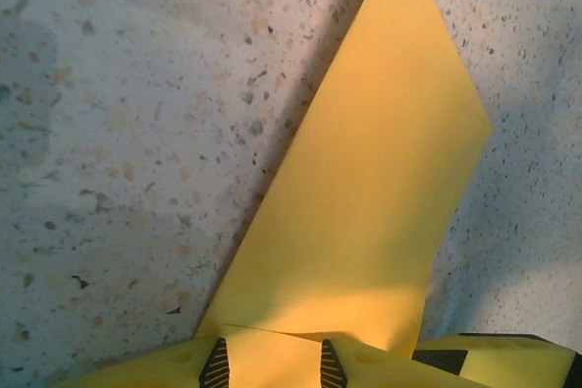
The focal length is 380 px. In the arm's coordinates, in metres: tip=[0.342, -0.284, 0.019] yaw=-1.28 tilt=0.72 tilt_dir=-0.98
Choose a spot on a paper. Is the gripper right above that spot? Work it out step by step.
Paper: at (366, 195)
Going straight down, the gripper lands at: (254, 340)
Error right in the picture ≈ 0.041 m
Error up in the picture ≈ 0.033 m
Picture right, in the arm's axes = (cos(yaw), sin(yaw)) = (cos(-1.28), sin(-1.28)) = (0.287, -0.958)
Picture up, in the arm's axes = (-sin(yaw), cos(yaw)) = (0.958, 0.287)
Move = error right × picture right + error up × picture up = 0.041 × (0.287, -0.958) + 0.033 × (0.958, 0.287) = (0.043, -0.030) m
New position = tip + move = (0.342, -0.284) + (0.043, -0.030) = (0.385, -0.314) m
Length of the move = √(0.043² + (-0.030)²) = 0.052 m
Lined up (within 0.02 m)? 0.052 ≥ 0.02, so no
